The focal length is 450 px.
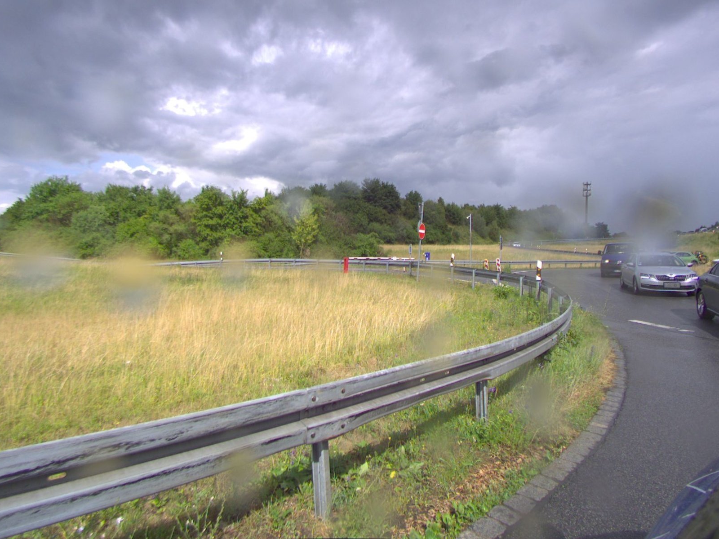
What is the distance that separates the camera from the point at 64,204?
5595 cm

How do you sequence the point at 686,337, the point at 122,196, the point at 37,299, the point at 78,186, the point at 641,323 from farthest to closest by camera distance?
the point at 78,186
the point at 122,196
the point at 37,299
the point at 641,323
the point at 686,337

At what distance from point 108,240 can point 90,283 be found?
32.2 m

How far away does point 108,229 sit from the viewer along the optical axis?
5388 centimetres

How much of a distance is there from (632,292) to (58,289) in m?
24.4

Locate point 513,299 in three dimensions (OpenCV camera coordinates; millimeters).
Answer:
(4826, 905, 14229)

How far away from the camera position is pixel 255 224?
5281 cm

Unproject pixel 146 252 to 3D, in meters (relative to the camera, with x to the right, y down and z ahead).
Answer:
(-24.32, -1.83, 50.08)

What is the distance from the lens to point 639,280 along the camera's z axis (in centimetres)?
1603

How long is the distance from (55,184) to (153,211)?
70.6 feet

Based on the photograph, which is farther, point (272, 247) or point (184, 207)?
point (184, 207)

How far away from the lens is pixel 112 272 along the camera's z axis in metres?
27.8

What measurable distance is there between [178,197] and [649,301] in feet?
175

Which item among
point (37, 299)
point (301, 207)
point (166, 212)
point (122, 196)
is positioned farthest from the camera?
point (122, 196)

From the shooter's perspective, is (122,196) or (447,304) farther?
(122,196)

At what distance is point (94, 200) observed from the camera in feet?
192

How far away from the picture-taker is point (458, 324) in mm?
10546

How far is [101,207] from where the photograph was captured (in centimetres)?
5614

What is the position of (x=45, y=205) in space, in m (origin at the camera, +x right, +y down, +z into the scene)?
(-42.10, -8.28, 58.08)

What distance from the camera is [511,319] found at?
10.6 m

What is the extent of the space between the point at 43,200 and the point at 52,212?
15.8 ft

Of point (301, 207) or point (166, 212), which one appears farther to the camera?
point (166, 212)

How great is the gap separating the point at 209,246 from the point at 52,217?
2400 cm
